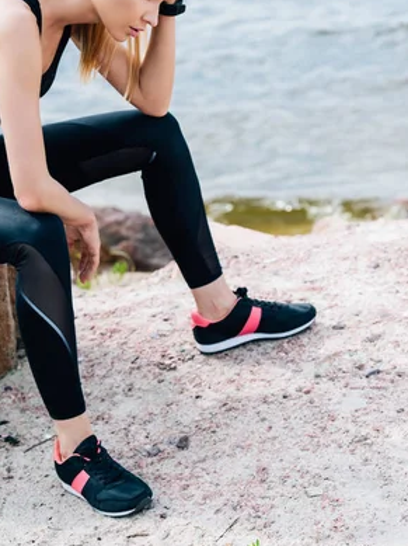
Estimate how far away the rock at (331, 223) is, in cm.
727.0
